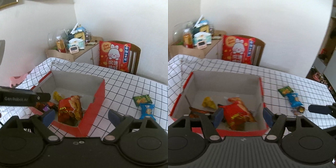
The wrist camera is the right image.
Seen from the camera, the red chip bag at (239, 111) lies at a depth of 0.27 m.
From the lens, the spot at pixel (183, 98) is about 0.26 m away.
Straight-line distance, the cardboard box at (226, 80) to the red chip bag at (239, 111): 0.15 m.
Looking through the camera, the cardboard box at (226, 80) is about 0.37 m away.
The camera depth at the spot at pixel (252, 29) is 0.98 m.
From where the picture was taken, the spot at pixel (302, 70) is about 1.31 m away.
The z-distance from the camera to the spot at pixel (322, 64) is 2.18 m.
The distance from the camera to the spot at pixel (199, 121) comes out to 0.08 m.
